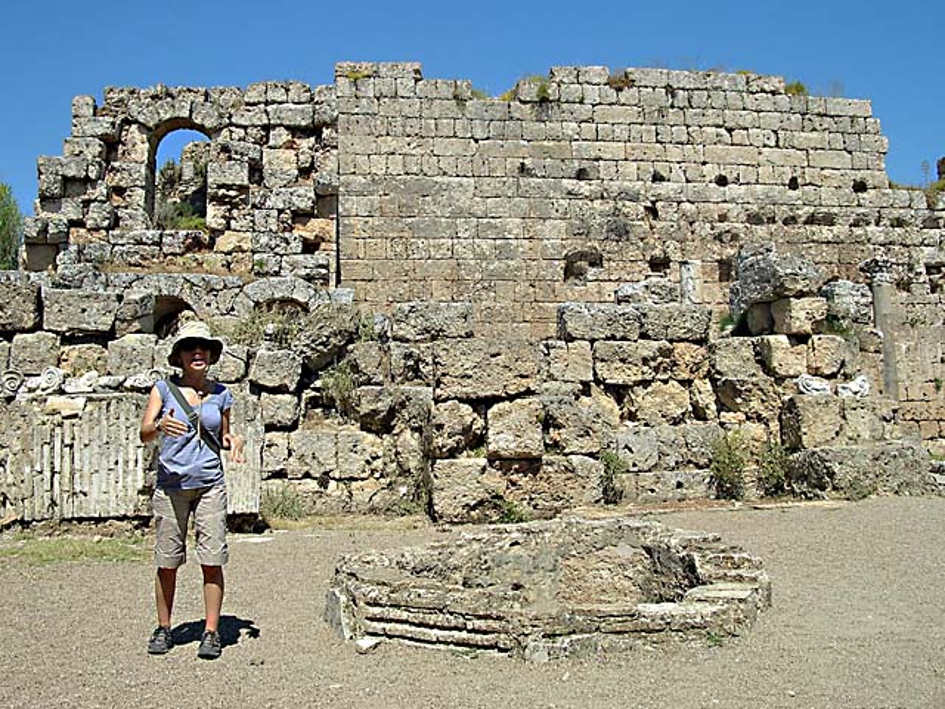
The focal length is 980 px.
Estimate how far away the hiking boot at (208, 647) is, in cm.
499.0
